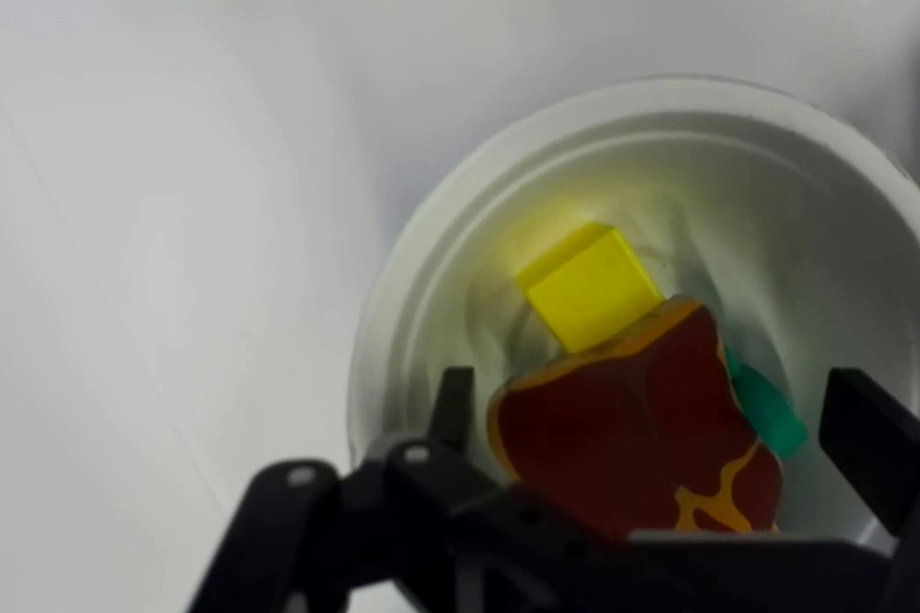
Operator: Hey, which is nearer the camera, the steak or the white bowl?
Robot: the white bowl
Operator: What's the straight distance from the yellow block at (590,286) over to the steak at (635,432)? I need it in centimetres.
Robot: 4.3 centimeters
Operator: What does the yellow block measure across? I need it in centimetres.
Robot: 3.2 centimeters
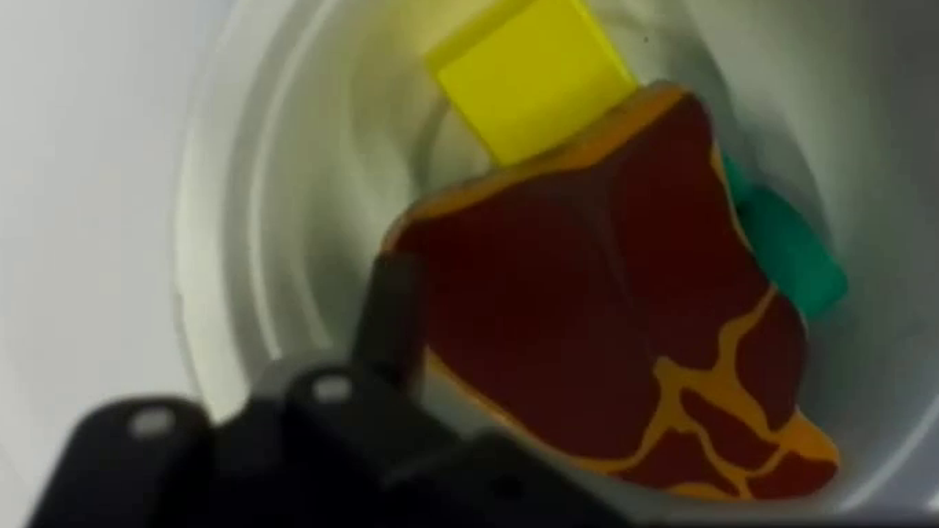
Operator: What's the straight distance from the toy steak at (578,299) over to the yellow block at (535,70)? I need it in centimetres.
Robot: 4.4 centimeters
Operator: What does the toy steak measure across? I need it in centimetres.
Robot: 6.0 centimeters
